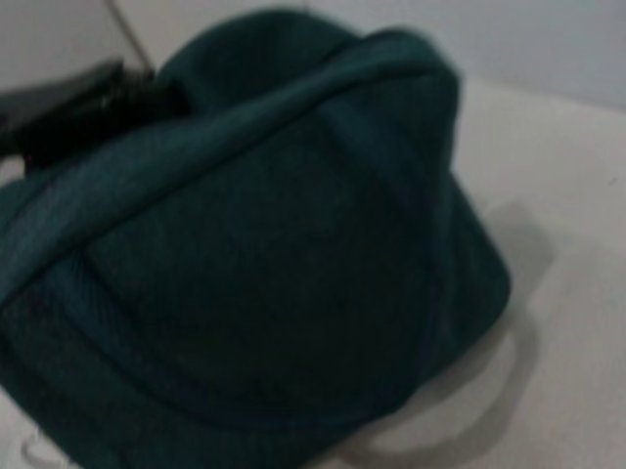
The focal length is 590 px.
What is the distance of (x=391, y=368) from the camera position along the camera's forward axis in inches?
11.65

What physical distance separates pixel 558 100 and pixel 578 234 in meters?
0.171

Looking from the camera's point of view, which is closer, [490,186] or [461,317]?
[461,317]

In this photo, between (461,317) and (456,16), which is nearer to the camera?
(461,317)

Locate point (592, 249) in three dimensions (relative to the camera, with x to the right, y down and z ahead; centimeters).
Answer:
(17.5, 0.8, 38.4)

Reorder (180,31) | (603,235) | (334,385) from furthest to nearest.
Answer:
1. (180,31)
2. (603,235)
3. (334,385)

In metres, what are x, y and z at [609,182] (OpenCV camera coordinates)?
(0.206, -0.039, 0.425)

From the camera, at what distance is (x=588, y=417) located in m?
0.302

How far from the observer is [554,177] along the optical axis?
0.448 metres

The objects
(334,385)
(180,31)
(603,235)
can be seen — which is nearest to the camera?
(334,385)

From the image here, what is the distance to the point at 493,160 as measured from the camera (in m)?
0.488

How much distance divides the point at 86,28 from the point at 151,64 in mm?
161

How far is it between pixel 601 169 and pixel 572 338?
15.9cm

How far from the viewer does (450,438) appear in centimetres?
31.6

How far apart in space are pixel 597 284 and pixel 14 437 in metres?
0.400

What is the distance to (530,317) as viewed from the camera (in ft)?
1.178

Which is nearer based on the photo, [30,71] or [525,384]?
[525,384]

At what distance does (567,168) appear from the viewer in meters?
0.451

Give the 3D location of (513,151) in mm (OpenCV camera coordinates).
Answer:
(158, -70, 487)

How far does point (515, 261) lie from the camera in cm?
39.6

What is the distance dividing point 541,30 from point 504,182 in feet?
0.422

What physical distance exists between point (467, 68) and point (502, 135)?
10.3 cm

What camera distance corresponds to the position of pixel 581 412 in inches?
12.01
